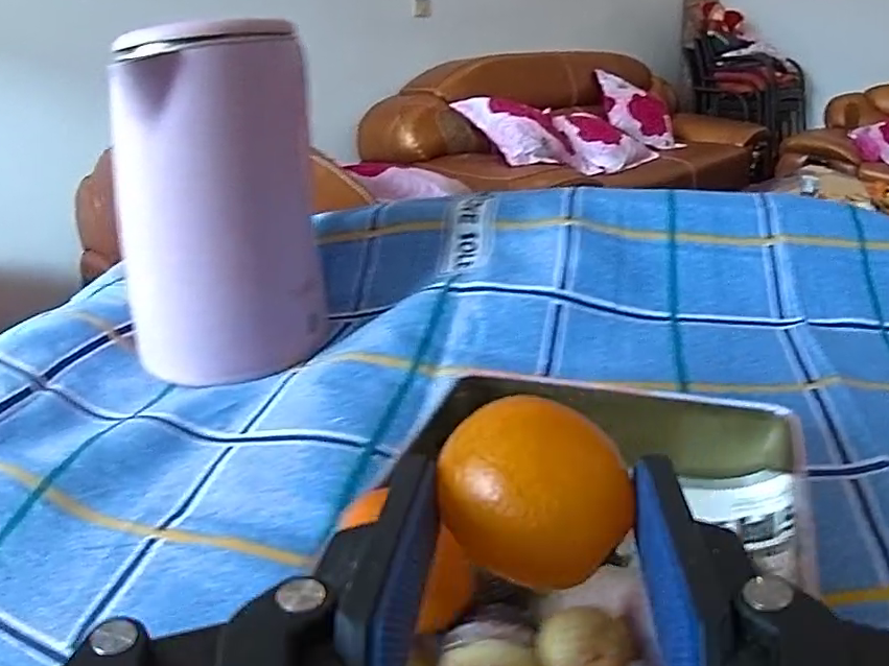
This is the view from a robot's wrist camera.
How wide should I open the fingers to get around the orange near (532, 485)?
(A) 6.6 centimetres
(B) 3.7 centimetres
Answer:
(B) 3.7 centimetres
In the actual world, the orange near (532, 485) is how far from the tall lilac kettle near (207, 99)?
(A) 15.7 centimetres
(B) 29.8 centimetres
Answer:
(B) 29.8 centimetres
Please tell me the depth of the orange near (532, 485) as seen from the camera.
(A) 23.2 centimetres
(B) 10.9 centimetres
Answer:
(B) 10.9 centimetres
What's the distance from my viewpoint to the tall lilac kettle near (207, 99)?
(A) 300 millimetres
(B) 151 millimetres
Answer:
(A) 300 millimetres
